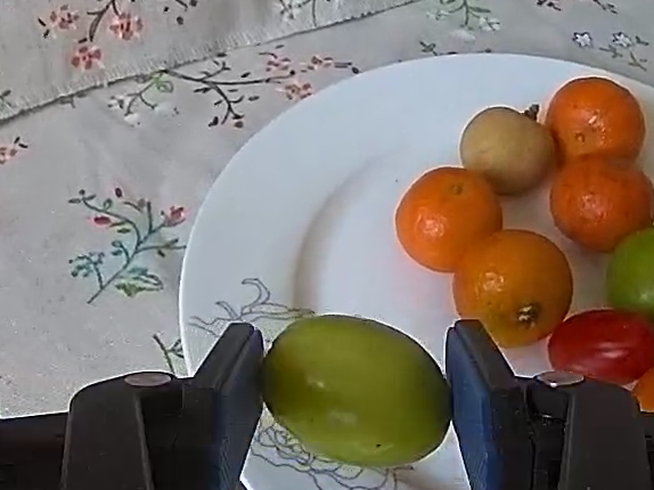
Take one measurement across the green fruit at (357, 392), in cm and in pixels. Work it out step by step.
Actual span ~ 2.6 cm
Edge pixels: (345, 464), (370, 319)
Apparent span = sqrt((370 - 345)**2 + (464 - 319)**2) = 147 px
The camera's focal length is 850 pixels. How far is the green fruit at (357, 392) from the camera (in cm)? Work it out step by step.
Depth = focal length * actual span / apparent span = 850 * 2.6 / 147 = 15.0 cm
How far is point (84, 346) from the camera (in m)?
0.221
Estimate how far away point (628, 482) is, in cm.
8.1
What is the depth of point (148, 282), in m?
0.239
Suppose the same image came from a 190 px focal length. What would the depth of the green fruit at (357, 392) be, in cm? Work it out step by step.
Depth = focal length * actual span / apparent span = 190 * 2.6 / 147 = 3.4 cm
